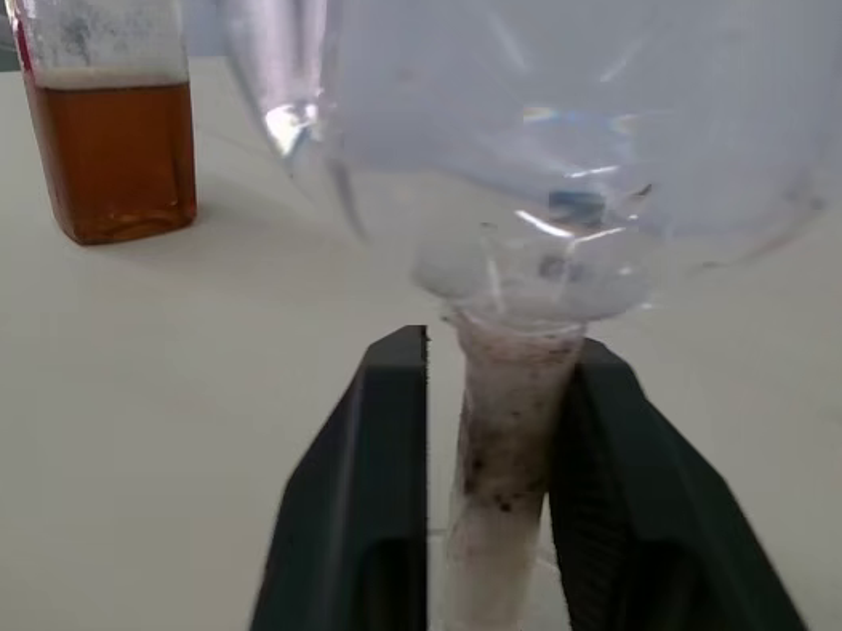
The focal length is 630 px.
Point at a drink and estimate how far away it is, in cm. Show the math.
Pixel: (112, 130)
Edges: (107, 72), (119, 240)
Size in pixels = √((119 - 107)² + (240 - 72)²) = 168 px
True size ≈ 7.0 cm
Distance = focal length × true size / size in pixels = 630 × 7.0 / 168 = 26.2 cm
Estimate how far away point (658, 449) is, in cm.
6.7
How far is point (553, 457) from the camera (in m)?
0.082
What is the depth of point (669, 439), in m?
0.069
